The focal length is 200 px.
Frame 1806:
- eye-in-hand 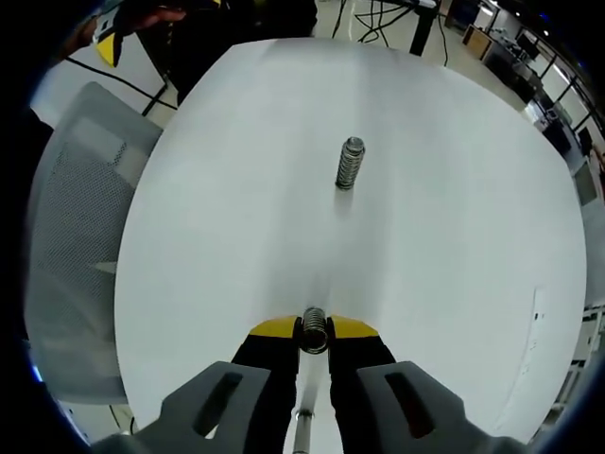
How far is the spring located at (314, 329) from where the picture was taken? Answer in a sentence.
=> It's 10.3 centimeters away.
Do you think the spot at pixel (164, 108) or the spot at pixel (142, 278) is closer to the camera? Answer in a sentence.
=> The spot at pixel (142, 278) is closest.
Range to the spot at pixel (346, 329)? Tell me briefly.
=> Maybe 9.1 centimeters.
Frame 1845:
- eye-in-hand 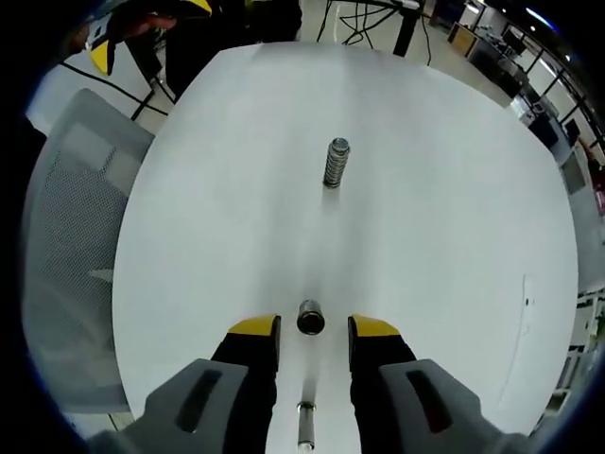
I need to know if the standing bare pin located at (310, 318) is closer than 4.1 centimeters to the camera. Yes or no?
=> no
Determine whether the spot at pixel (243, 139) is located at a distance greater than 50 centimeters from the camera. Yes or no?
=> no
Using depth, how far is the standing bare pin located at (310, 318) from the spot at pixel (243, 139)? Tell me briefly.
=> Close to 19.4 centimeters.
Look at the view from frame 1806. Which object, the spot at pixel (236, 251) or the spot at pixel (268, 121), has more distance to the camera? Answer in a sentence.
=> It would be the spot at pixel (268, 121).
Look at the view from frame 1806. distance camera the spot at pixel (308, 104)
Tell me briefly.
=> Close to 20.1 centimeters.
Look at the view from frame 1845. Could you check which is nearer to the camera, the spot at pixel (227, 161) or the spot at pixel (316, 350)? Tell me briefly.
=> Should be the spot at pixel (316, 350).
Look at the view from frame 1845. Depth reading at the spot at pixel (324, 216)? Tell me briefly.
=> About 17.7 centimeters.
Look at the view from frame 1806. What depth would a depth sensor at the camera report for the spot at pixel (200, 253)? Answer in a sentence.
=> The spot at pixel (200, 253) sits about 16.0 centimeters away.
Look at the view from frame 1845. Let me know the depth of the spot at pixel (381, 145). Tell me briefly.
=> About 20.0 centimeters.
